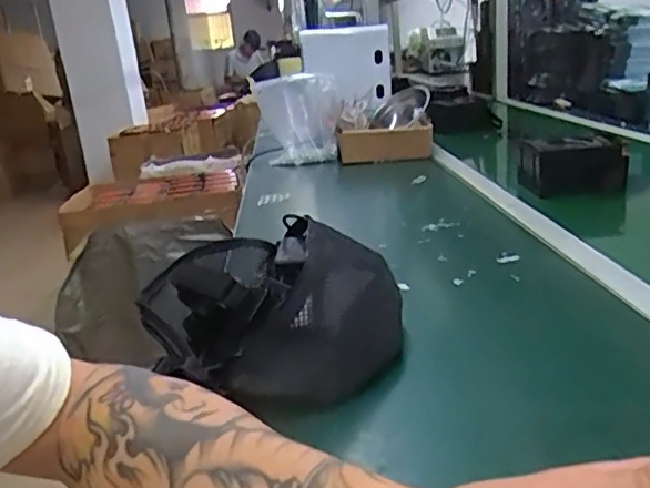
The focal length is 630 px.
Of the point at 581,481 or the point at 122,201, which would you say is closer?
the point at 581,481

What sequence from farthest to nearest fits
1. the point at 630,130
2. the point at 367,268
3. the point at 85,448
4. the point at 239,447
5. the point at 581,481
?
1. the point at 630,130
2. the point at 367,268
3. the point at 85,448
4. the point at 239,447
5. the point at 581,481

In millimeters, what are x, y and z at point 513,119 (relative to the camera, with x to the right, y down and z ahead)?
(559, -371, 1880)

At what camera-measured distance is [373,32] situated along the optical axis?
4.589 ft

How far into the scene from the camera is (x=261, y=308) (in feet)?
1.63

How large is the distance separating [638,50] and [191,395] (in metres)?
1.55

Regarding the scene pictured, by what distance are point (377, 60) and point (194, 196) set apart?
872 mm

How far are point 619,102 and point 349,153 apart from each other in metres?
0.73

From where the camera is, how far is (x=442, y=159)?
1253 millimetres

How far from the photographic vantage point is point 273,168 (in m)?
1.39

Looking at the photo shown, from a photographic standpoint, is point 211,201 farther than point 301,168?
Yes

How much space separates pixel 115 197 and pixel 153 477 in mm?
1815

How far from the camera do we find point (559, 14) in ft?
5.95

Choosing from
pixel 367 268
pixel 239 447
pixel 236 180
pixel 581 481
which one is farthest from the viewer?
pixel 236 180

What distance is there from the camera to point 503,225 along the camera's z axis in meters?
0.89

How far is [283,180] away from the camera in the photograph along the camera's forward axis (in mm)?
1385

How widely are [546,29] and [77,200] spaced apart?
5.083ft

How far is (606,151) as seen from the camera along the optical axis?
37.24 inches

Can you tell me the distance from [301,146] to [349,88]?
0.22 meters

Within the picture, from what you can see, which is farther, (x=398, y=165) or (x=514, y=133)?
(x=514, y=133)

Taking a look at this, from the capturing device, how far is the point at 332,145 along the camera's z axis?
136.7cm

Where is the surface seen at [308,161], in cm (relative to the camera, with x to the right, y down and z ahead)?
(-3.5, -18.0, 137.7)

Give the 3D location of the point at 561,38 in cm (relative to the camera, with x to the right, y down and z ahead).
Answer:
(66.9, -58.2, 178.6)
